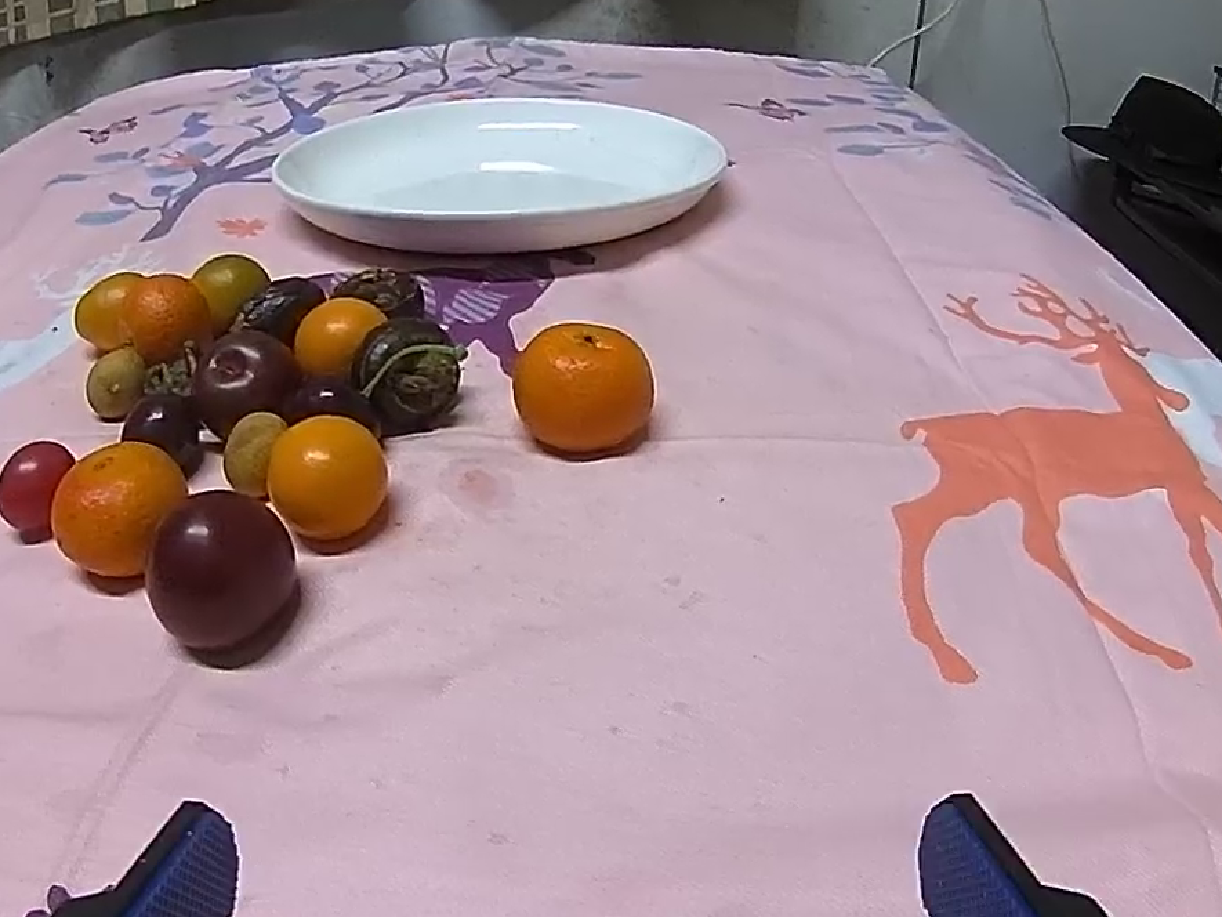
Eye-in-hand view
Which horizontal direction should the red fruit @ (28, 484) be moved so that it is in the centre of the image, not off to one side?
right

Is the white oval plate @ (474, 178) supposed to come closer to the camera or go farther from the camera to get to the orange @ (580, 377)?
closer

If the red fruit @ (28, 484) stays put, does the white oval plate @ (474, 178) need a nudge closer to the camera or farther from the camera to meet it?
closer

